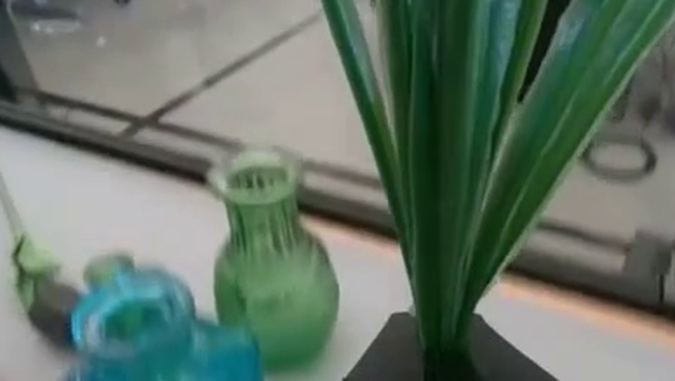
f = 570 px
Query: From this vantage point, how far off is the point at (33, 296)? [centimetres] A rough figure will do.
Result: 41 cm
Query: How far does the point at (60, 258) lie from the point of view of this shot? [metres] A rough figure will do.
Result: 0.46 m
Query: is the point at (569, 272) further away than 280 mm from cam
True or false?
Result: True
